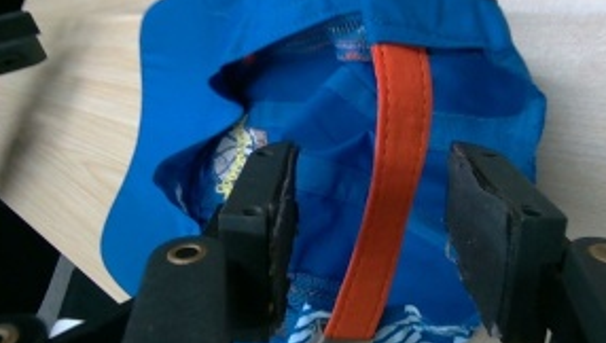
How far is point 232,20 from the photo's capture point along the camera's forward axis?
213mm

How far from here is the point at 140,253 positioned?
25.5cm

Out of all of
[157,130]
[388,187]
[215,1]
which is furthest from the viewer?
[157,130]

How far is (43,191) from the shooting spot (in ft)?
1.34

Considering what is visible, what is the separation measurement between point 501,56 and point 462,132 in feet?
0.08

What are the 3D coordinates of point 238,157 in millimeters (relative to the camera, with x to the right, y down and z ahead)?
(-32, -7, 235)

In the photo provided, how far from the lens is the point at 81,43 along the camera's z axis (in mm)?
436

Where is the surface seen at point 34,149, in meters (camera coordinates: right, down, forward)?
(-0.250, -0.021, 0.446)

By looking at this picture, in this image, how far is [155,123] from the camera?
0.932 feet

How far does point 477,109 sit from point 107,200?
0.943ft

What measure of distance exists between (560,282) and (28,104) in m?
0.53

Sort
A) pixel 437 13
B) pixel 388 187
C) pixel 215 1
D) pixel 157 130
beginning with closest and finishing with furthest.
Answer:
pixel 388 187 < pixel 437 13 < pixel 215 1 < pixel 157 130

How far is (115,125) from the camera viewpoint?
1.164 feet

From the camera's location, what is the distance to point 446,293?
132mm

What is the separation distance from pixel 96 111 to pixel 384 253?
33.9cm

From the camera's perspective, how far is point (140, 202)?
0.27m

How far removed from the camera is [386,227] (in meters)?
0.10

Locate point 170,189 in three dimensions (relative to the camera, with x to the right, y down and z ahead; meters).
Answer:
(-0.067, 0.009, 0.240)

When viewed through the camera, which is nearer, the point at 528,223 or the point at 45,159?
the point at 528,223

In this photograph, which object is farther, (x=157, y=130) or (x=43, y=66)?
(x=43, y=66)

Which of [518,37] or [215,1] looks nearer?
[518,37]

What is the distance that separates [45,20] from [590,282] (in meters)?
0.58

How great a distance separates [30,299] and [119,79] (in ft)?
4.30
